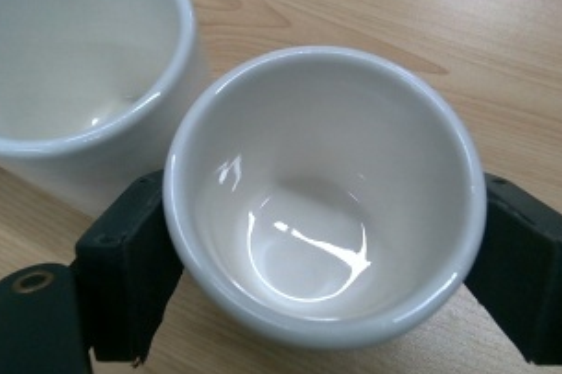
1. At what distance from the camera does the wooden table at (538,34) appear? In metres, please. Answer in a sentence.
The wooden table lies at roughly 0.179 metres from the camera.
2. I'd like to know the width of the small white cup. In metres, please. Answer in a sentence.
The breadth of the small white cup is about 0.055 metres.
3. Range to the small white cup? In metres, please. Answer in a sentence.
The small white cup has a depth from the camera of 0.104 metres.
